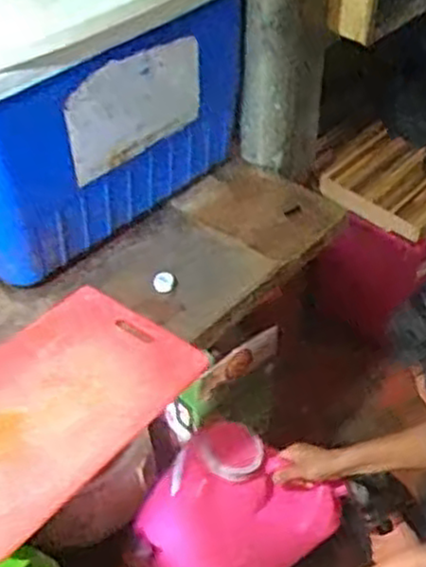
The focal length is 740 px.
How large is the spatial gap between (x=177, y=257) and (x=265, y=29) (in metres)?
0.452

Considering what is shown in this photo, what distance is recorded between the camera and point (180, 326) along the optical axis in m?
1.234

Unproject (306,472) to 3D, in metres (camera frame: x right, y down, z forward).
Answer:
(0.170, 0.347, 1.318)

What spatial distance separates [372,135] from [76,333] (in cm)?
94.6

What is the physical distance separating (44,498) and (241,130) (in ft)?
2.826

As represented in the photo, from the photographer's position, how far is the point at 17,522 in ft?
3.158

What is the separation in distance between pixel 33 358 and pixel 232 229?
0.458 meters

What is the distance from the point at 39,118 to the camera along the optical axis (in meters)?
1.130

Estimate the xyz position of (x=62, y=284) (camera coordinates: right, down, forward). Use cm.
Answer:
(-24.8, 0.7, 128.9)

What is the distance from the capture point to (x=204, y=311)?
49.01 inches

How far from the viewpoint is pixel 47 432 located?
1066mm

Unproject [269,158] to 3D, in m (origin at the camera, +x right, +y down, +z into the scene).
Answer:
(0.119, -0.250, 1.561)

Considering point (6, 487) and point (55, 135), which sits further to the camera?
point (55, 135)

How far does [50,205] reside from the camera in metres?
1.267

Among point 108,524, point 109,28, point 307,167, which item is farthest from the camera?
point 307,167

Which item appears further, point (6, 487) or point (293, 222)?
point (293, 222)

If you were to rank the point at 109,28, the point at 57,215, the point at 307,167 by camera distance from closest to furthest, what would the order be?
the point at 109,28
the point at 57,215
the point at 307,167

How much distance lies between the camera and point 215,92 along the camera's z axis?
4.693 feet

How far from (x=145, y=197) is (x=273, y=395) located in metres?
0.661

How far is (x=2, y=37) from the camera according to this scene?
1102mm

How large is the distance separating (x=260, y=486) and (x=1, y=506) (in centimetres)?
52.5

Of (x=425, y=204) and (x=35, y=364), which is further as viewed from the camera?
(x=425, y=204)

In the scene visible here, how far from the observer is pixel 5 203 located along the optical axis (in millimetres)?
1235
